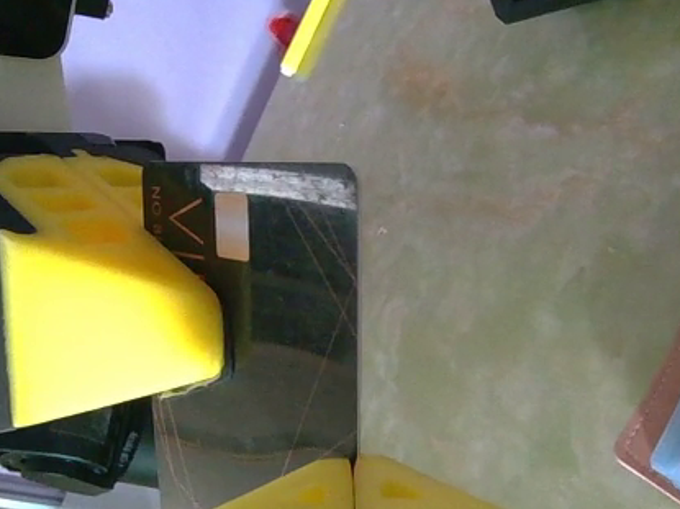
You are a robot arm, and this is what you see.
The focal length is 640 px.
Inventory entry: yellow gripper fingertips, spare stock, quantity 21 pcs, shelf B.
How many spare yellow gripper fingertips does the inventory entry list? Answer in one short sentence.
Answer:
The entry lists 21 pcs.
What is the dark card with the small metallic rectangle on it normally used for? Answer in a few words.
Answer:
Tapping or scanning, like a key or payment card
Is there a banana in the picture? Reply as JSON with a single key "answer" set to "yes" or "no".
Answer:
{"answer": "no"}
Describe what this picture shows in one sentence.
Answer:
A close-up view over a mottled greenish-grey surface shows a dark, shiny card partly covered by a yellow gripper-like piece, with more yellow tips at the bottom edge and parts of other objects around the sides.
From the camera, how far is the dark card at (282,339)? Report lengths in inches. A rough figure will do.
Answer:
4 inches.
